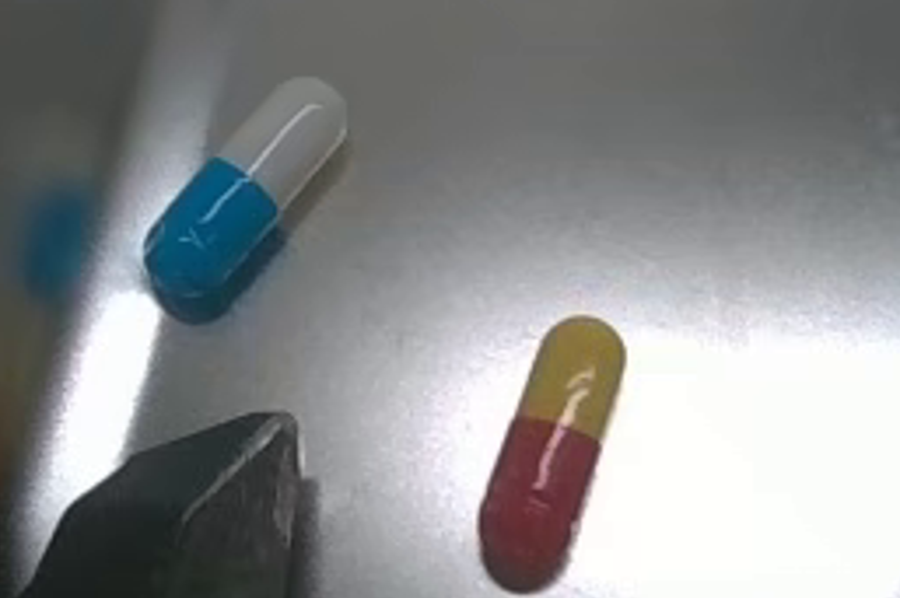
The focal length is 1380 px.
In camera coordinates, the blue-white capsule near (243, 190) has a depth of 115 mm.
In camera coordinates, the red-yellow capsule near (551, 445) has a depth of 108 mm.
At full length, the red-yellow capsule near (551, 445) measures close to 23 mm.
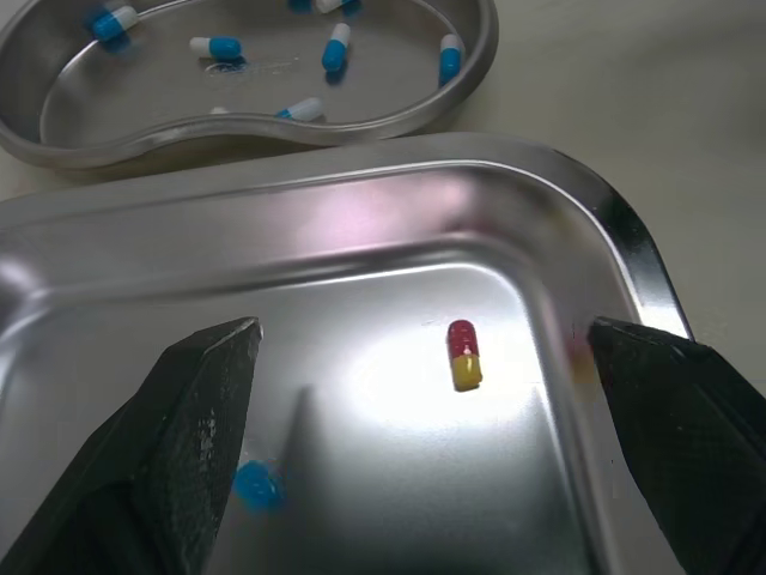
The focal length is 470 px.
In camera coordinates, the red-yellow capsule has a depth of 128 mm.
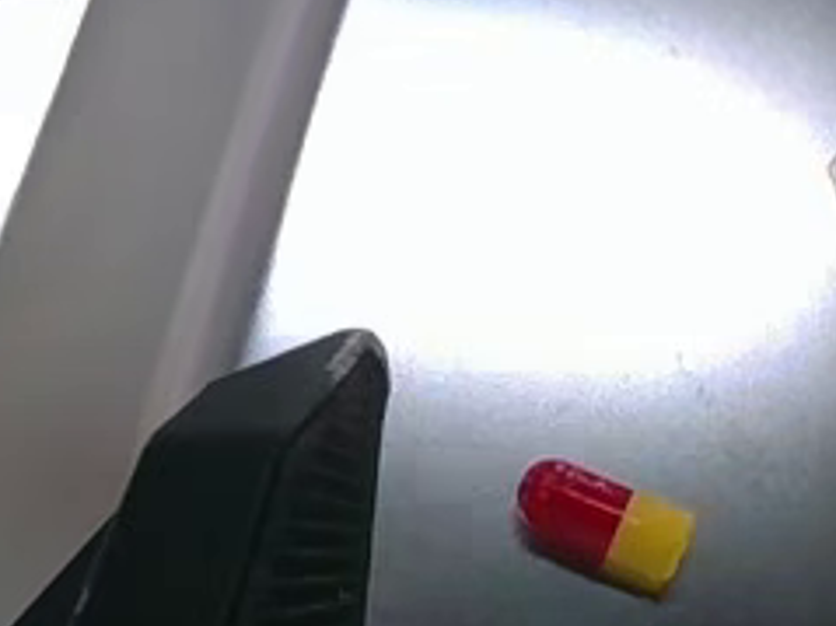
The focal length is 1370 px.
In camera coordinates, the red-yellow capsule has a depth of 136 mm.
